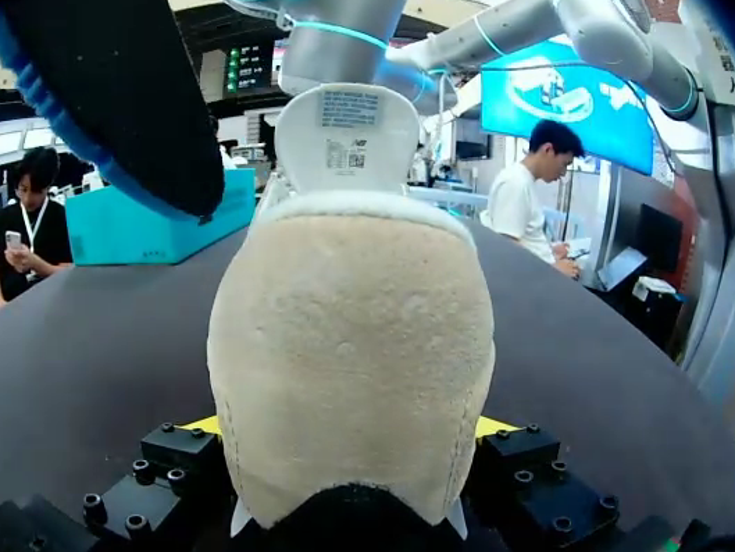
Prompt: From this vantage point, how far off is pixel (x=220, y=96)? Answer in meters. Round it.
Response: 4.74 meters.

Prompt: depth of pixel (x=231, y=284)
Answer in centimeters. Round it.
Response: 6 centimeters.

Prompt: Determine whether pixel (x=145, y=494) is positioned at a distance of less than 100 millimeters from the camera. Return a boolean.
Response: True

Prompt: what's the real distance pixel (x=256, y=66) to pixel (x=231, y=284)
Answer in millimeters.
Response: 6597 millimeters.

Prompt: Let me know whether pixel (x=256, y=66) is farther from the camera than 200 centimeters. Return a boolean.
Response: True

